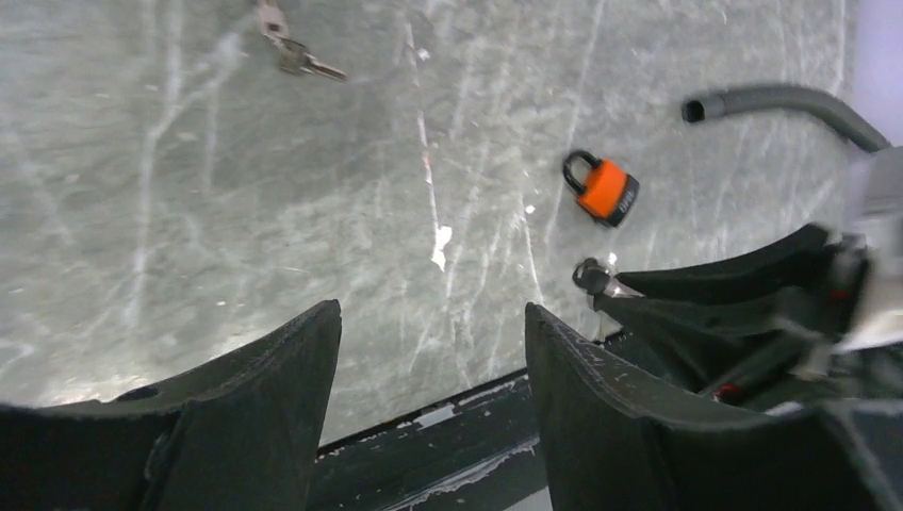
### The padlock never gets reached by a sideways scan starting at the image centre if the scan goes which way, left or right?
left

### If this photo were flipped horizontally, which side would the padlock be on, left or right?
left

